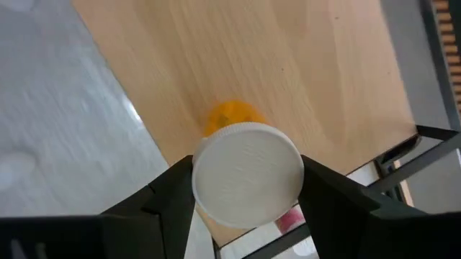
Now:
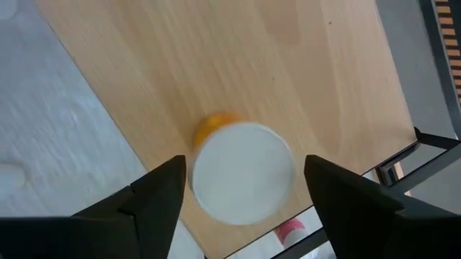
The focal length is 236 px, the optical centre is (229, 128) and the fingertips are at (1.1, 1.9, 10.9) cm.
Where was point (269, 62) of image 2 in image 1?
[279, 54]
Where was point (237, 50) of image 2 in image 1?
[250, 41]
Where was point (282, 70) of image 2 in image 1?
[291, 62]
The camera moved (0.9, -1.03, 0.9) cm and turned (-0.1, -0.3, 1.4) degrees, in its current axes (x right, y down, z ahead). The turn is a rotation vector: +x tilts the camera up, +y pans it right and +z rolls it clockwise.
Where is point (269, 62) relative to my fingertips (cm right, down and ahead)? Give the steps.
Same point in image 1: (279, 54)
Lens distortion: small
With the camera's turn undone = (279, 54) rotated by (0.1, 0.3, -1.4) degrees = (278, 52)
Disparity in y = 52 - 62 = -10 px
Pixels from centre = 52 - 128 = -76 px
Depth = (focal length * move down - pixels from centre * move ahead) / disparity = (236 * (-1.03) - (-76) * 0.9) / (-10) = (-243.08 - (-68.4)) / (-10) = -174.68 / (-10) = 17.5 cm
Right of the camera = (x - centre x) * depth / focal length = (269 - 229) * 17.5 / 236 = 3.0 cm
Down from the camera = (y - centre y) * depth / focal length = (62 - 128) * 17.5 / 236 = -4.9 cm
From the fingertips = (right, down, depth) - fingertips = (3.0, -4.9, 17.5) - (1.1, 1.9, 10.9) = (1.9, -6.8, 6.6) cm
Between the fingers? no
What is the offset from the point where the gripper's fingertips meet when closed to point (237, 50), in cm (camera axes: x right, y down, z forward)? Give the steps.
Same point in image 1: (250, 41)
Lens distortion: small
With the camera's turn undone = (250, 41) rotated by (0.1, 0.3, -1.4) degrees = (249, 40)
Disparity in x = 249 - 237 = 12 px
Pixels from centre = 249 - 229 = 20 px
Depth = (focal length * move right - pixels from centre * move ahead) / disparity = (236 * 0.9 - 20 * 0.9) / 12 = (212.4 - 18) / 12 = 194.4 / 12 = 16.2 cm
Right of the camera = (x - centre x) * depth / focal length = (237 - 229) * 16.2 / 236 = 0.5 cm
Down from the camera = (y - centre y) * depth / focal length = (50 - 128) * 16.2 / 236 = -5.4 cm
From the fingertips = (right, down, depth) - fingertips = (0.5, -5.4, 16.2) - (1.1, 1.9, 10.9) = (-0.6, -7.3, 5.3) cm
Between the fingers? no
